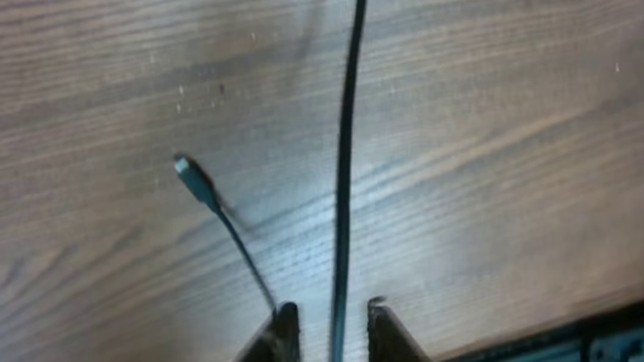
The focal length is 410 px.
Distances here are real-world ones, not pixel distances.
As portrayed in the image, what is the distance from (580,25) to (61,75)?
1.043 feet

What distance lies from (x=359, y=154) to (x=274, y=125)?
0.059 metres

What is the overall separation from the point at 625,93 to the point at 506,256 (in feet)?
0.481

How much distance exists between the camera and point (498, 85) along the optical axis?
0.266 meters

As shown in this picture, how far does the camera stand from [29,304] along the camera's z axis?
0.966 ft

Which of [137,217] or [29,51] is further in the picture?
[137,217]

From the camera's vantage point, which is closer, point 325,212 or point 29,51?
point 29,51

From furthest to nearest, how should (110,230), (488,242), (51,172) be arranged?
(488,242) → (110,230) → (51,172)

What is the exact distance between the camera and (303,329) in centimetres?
33.2

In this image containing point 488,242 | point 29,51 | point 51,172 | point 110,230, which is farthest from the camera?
point 488,242

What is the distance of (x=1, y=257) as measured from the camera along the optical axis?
27.7 cm

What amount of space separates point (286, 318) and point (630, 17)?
0.992 ft

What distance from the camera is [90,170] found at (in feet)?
0.854

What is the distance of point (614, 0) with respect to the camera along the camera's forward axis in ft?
0.826

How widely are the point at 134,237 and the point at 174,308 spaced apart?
0.065 metres

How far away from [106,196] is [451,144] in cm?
23.1

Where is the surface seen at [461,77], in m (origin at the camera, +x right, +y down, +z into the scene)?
(0.091, -0.067, 0.262)

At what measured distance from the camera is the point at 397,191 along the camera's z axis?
29.0 cm

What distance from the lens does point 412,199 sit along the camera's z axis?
29.4cm

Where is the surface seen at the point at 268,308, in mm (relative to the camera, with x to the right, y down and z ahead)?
(-41, 99, 319)

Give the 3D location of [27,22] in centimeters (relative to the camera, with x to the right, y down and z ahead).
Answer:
(-15.8, -8.5, 22.4)

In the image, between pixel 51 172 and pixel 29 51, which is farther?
pixel 51 172

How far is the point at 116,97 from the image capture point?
245 mm
